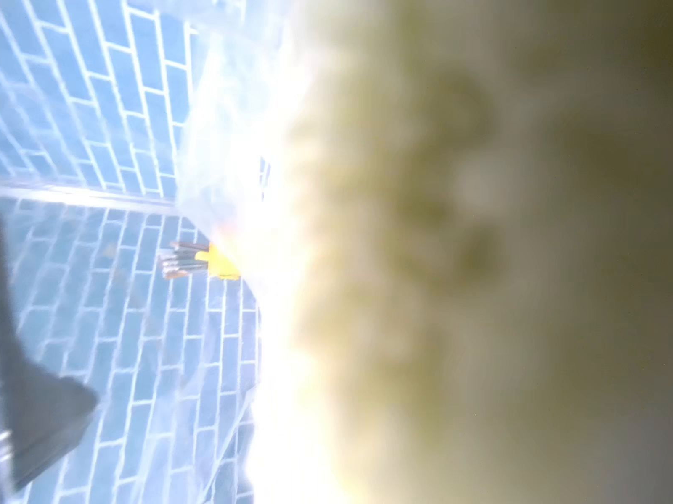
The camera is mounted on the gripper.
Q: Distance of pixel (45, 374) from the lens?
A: about 11.7 cm
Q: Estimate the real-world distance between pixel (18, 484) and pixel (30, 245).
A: about 76.3 cm
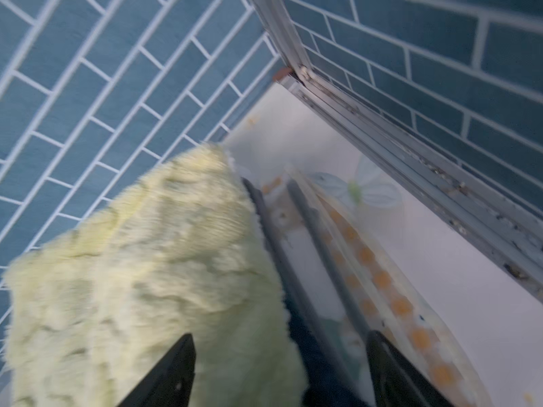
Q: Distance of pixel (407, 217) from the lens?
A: about 23.8 cm
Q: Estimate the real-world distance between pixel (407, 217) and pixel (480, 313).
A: about 9.3 cm
